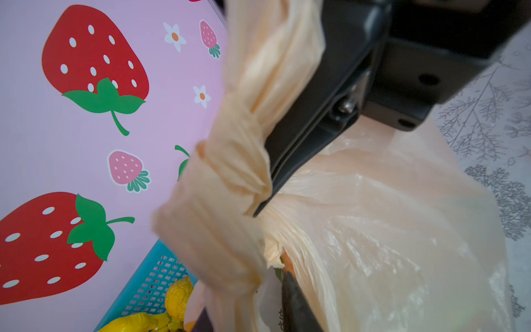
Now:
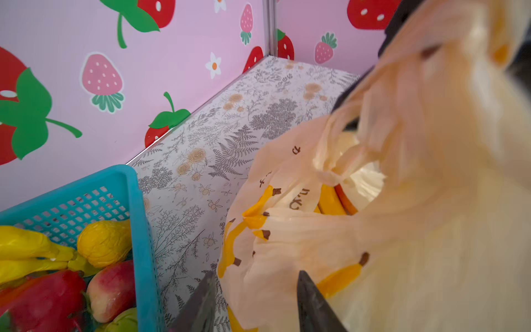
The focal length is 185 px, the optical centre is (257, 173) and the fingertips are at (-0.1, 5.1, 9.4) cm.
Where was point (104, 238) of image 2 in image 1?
[182, 296]
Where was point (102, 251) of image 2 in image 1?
[185, 307]
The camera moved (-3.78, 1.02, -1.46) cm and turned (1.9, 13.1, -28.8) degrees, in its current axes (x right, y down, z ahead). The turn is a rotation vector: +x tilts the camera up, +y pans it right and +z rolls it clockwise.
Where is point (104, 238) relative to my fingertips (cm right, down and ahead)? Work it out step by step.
In image 1: (182, 296)
Lens distortion: small, but non-square pixels can throw off triangulation
Estimated depth ~ 25.6 cm
Right of the camera ~ -21.1 cm
Down from the camera ~ 8.2 cm
Offset = (right, down, depth) - fingertips = (-21.1, 8.2, 25.6) - (-0.1, 5.1, 9.4) = (-21.0, 3.1, 16.2) cm
Between the fingers? no
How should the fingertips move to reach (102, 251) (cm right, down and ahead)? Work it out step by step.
In image 1: (185, 307)
Lens distortion: small, but non-square pixels can throw off triangulation
Estimated depth ~ 25.1 cm
Right of the camera ~ -21.1 cm
Down from the camera ~ 9.7 cm
Offset = (right, down, depth) - fingertips = (-21.1, 9.7, 25.1) - (-0.1, 5.1, 9.4) = (-21.0, 4.6, 15.7) cm
Between the fingers? no
